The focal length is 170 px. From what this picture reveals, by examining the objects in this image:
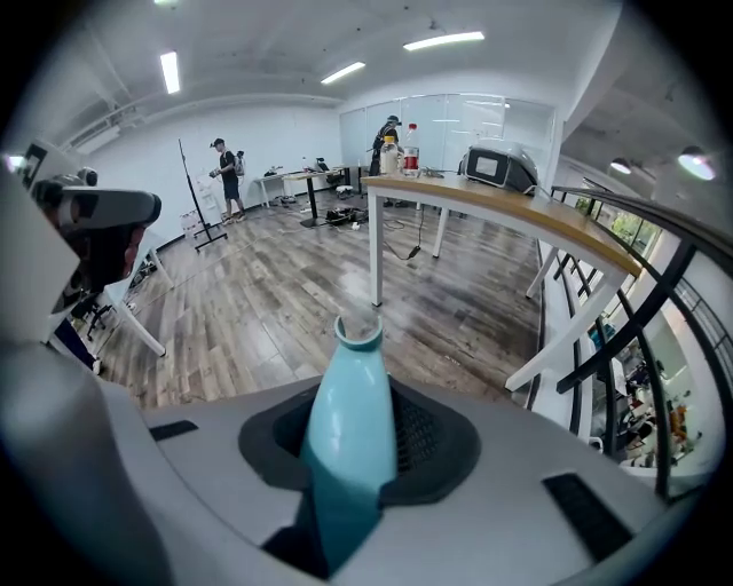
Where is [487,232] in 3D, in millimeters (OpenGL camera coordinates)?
(1853, 885, -2222)

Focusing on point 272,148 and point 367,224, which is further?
point 272,148

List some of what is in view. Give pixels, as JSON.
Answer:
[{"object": "teal handle", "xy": [349, 425]}]

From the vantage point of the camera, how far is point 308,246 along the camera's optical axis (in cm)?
191.3

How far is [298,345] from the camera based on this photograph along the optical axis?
37.00 inches

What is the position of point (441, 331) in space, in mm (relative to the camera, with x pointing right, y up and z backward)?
(464, -241, -979)

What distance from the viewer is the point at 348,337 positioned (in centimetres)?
97.5

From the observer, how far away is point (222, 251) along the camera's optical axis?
2054 millimetres

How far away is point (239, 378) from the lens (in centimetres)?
76.4

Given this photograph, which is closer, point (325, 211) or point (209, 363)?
point (209, 363)

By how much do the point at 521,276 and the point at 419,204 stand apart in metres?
2.327

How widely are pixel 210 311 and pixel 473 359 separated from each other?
190.8 centimetres

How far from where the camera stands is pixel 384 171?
64.6 cm

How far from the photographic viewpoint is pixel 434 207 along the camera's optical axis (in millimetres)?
3224

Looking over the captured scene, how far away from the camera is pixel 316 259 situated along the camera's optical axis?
1683 millimetres

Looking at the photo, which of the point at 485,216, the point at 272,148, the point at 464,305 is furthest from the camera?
the point at 272,148

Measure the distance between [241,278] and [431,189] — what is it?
1.743 m

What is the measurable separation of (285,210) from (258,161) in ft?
5.742
